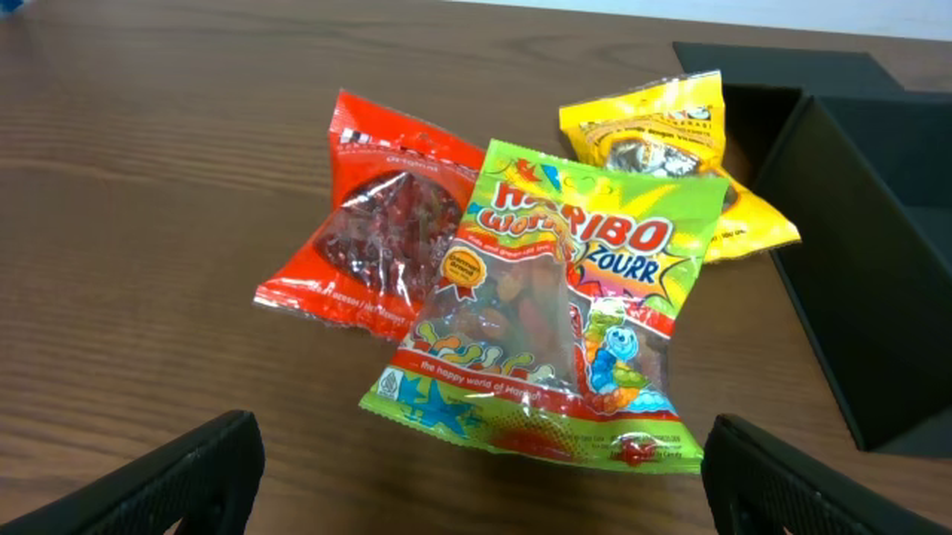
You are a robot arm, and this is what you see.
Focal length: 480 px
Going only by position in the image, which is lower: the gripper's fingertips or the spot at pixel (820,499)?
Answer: the spot at pixel (820,499)
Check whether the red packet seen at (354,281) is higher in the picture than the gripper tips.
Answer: yes
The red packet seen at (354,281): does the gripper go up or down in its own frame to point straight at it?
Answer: down
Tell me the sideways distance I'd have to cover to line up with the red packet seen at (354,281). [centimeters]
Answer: 5.9 cm to the left
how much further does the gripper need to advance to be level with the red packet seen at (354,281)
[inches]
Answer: roughly 5.3 in
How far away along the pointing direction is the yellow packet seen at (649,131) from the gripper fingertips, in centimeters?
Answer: roughly 25.7 cm
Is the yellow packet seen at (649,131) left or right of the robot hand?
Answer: right
